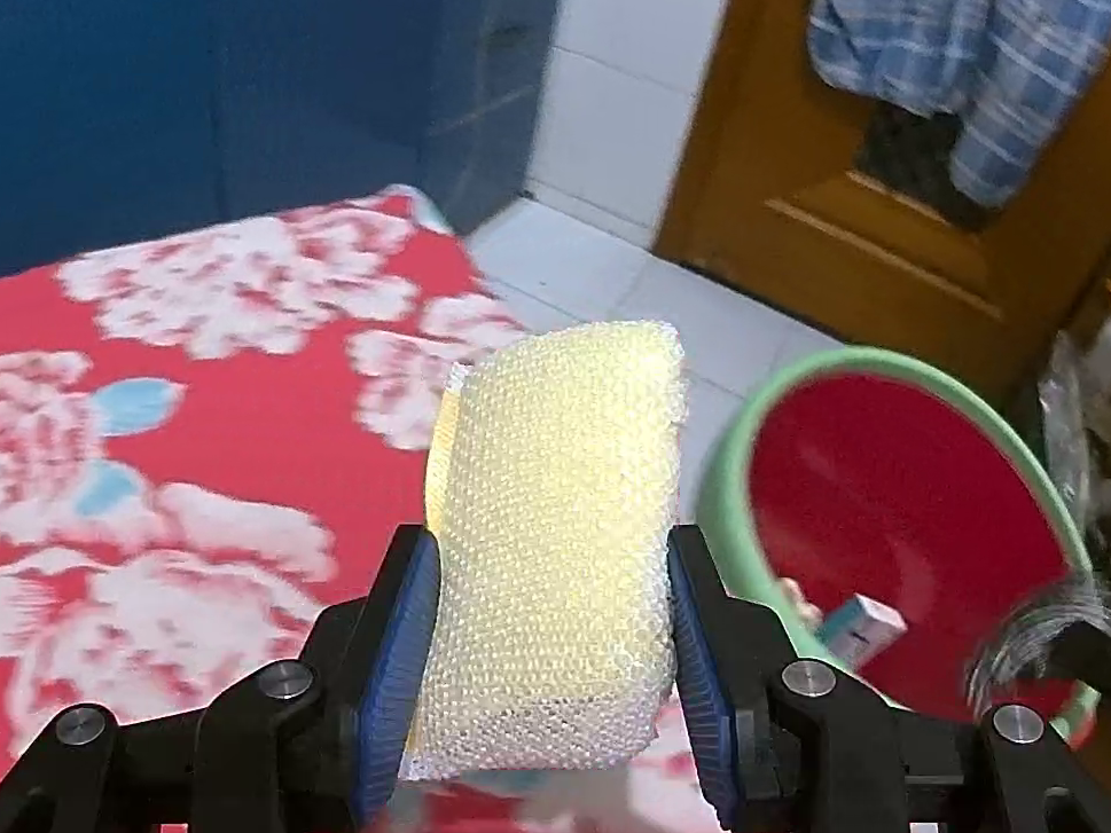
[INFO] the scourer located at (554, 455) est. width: 3.8 cm.
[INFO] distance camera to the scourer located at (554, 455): 12.2 cm.
